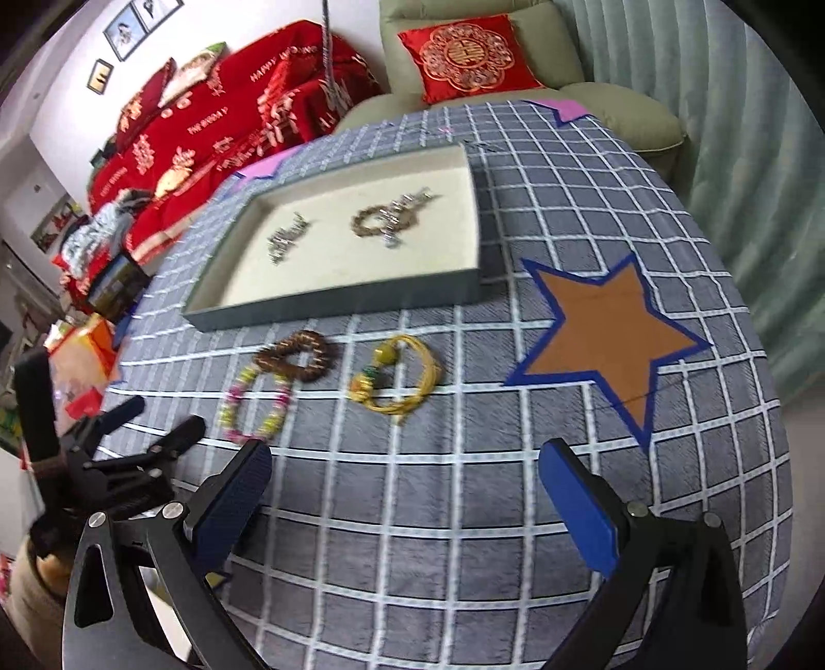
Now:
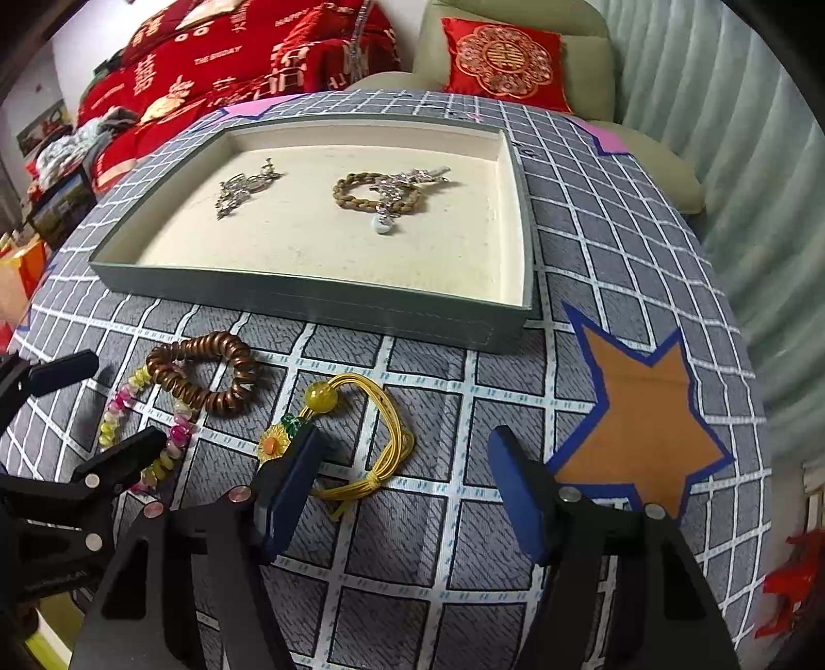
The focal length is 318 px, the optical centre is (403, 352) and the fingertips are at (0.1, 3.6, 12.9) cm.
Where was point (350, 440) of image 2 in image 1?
[391, 373]
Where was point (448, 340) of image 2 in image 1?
[441, 301]
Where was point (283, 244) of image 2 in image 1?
[328, 269]
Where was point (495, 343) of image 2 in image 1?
[469, 295]
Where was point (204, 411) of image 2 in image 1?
[298, 381]
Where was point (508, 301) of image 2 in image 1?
[466, 266]
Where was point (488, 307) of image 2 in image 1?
[450, 273]
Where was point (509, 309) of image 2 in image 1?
[466, 271]
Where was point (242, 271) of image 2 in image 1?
[306, 292]
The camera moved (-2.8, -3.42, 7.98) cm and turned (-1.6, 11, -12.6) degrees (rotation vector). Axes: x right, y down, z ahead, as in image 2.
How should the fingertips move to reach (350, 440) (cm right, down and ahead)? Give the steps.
In image 1: (391, 373)
Lens distortion: small
With the camera's turn undone = (391, 373) rotated by (1.6, -11, 12.6) degrees = (326, 355)
Disparity in y = 355 - 440 = -85 px
Pixels from centre = 355 - 352 = 3 px
Depth = (focal length · move down - pixels from centre · move ahead) / disparity = (318 · (-3.42) - 3 · 7.98) / (-85) = (-1087.56 - 23.94) / (-85) = -1111.5 / (-85) = 13.1 cm
Right of the camera = (x - centre x) · depth / focal length = (350 - 403) · 13.1 / 318 = -2.2 cm
Down from the camera = (y - centre y) · depth / focal length = (440 - 352) · 13.1 / 318 = 3.6 cm
Offset = (right, down, depth) - fingertips = (-2.2, 3.6, 13.1) - (0.1, 3.6, 12.9) = (-2.3, 0.0, 0.2) cm
If I closed now, would that point be between the fingertips? maybe
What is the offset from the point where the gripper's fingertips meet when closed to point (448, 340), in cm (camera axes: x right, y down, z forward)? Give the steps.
In image 1: (441, 301)
Lens distortion: small
With the camera's turn undone = (441, 301) rotated by (1.6, -11, 12.6) degrees = (391, 295)
Disparity in x = 391 - 448 = -57 px
Pixels from centre = 391 - 403 = -12 px
Depth = (focal length · move right - pixels from centre · move ahead) / disparity = (318 · (-2.8) - (-12) · 7.98) / (-57) = (-890.4 - (-95.76)) / (-57) = -794.64 / (-57) = 13.9 cm
Right of the camera = (x - centre x) · depth / focal length = (448 - 403) · 13.9 / 318 = 2.0 cm
Down from the camera = (y - centre y) · depth / focal length = (340 - 352) · 13.9 / 318 = -0.5 cm
Offset = (right, down, depth) - fingertips = (2.0, -0.5, 13.9) - (0.1, 3.6, 12.9) = (1.9, -4.1, 1.0) cm
If I closed now, would that point be between the fingertips? no
